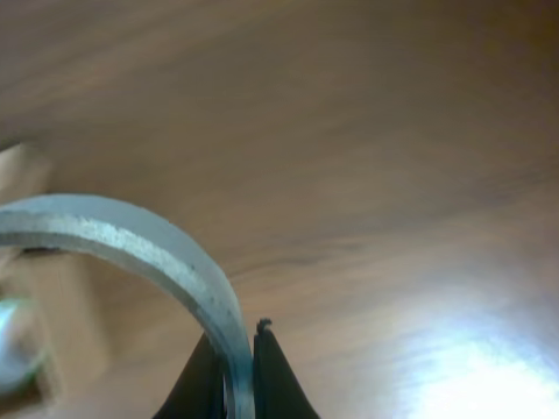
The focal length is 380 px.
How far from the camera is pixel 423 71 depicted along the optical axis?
419 mm

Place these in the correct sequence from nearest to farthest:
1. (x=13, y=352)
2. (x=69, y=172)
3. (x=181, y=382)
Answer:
(x=181, y=382)
(x=13, y=352)
(x=69, y=172)

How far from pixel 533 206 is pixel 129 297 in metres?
0.437

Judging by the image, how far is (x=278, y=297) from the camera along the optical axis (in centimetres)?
40.9

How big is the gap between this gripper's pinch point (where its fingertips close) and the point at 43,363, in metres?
0.311

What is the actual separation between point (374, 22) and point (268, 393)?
440mm

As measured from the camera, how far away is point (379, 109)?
0.417 m

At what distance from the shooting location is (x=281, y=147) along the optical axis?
1.365 feet

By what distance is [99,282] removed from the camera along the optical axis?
1.346 ft

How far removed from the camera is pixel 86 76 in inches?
16.61

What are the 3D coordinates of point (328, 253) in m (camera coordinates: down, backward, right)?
(0.046, -0.411, 0.051)

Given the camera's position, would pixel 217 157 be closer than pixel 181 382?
No

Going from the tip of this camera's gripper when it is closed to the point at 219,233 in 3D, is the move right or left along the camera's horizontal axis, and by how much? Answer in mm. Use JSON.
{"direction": "left", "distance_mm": 56}

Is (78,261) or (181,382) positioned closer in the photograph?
(181,382)

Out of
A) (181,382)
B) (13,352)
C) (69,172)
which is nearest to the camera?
(181,382)

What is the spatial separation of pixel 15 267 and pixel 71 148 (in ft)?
0.521

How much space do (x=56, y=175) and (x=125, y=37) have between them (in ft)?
0.591

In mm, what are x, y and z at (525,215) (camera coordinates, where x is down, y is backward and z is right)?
(6, -411, 249)

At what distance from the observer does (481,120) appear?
41.6 centimetres

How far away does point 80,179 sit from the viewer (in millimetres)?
416

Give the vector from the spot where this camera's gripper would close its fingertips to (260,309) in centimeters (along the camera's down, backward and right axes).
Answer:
(7.3, -31.4, -1.1)

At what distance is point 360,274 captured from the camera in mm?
409

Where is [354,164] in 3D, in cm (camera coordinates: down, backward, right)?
(-4.8, -41.5, 7.9)

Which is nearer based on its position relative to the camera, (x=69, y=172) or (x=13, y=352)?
(x=13, y=352)

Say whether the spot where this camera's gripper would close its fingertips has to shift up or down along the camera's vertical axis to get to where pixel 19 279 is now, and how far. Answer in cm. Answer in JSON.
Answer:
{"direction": "down", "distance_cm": 2.9}

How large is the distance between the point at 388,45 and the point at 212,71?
19.3cm

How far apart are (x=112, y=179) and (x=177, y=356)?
0.696 ft
